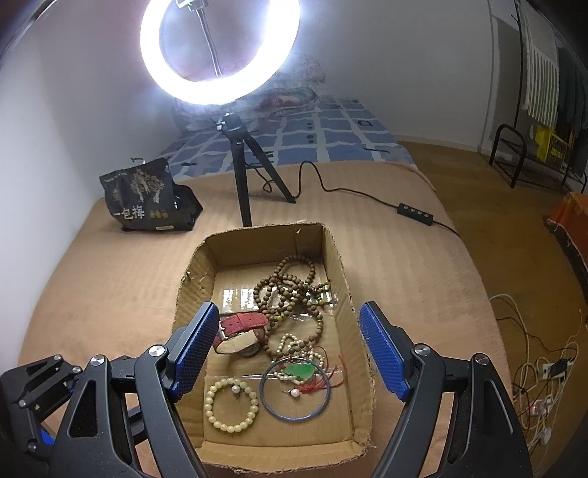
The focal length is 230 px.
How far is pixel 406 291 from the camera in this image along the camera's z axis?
263 mm

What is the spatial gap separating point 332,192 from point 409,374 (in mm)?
404

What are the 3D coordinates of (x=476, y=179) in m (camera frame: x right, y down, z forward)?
(1.169, -0.403, 1.014)

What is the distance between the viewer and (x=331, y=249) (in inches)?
10.23

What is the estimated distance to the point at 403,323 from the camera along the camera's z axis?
23.3 centimetres

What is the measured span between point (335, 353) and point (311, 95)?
41.18 inches

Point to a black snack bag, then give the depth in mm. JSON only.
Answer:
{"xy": [146, 194], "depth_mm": 369}

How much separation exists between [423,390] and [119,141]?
1.007 m

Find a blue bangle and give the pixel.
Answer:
[294, 417]

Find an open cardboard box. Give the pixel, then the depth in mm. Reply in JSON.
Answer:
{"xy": [264, 235], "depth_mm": 289}

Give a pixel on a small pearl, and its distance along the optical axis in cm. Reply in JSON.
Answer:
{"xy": [235, 388], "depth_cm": 19.3}

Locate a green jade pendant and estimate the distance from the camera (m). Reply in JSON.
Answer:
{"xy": [299, 371], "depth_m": 0.201}

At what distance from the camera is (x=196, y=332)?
0.086m

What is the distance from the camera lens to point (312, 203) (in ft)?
1.363

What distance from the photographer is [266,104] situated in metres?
0.925

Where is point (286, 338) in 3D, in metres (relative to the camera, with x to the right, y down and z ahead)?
(-0.004, 0.105, 0.237)

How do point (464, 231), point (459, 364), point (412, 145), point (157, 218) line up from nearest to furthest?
point (459, 364) < point (157, 218) < point (464, 231) < point (412, 145)

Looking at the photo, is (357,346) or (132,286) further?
(132,286)

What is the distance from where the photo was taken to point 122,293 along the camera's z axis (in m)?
0.309

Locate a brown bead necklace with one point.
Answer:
(289, 283)

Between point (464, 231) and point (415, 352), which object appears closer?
point (415, 352)

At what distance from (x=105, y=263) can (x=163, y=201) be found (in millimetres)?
205

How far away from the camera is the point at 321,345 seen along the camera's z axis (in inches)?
8.95
